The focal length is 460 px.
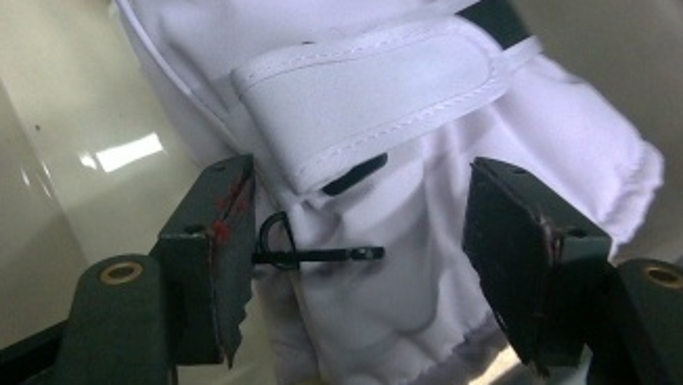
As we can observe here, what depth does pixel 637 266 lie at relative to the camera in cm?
6.7

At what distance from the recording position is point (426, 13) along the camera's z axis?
113 mm

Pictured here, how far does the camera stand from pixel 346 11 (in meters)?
0.096

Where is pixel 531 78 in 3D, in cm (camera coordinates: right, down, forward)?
(5.1, -3.1, 12.4)

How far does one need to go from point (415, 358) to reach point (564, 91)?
8.3 cm

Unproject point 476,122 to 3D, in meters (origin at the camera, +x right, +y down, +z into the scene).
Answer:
(0.031, -0.016, 0.106)

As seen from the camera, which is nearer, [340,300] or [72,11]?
[340,300]

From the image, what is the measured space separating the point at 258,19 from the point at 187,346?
6.2cm

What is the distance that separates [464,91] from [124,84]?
0.414 ft

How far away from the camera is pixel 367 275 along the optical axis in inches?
3.51

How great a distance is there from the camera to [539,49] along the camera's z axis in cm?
13.1

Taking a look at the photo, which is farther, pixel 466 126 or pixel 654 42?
pixel 654 42

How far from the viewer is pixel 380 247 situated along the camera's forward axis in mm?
88

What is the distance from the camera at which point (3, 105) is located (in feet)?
0.495

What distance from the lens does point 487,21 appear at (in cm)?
12.4

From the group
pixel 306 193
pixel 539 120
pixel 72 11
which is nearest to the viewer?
pixel 306 193

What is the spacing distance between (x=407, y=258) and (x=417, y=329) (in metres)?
0.014

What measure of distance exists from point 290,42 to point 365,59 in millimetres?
16

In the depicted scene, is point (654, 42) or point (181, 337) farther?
point (654, 42)

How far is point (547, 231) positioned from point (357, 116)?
0.129 feet

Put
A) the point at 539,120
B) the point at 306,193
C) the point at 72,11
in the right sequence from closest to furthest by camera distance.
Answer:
1. the point at 306,193
2. the point at 539,120
3. the point at 72,11

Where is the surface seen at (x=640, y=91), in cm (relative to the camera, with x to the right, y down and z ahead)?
(9.2, -3.1, 14.2)

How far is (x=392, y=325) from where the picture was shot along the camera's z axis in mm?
90
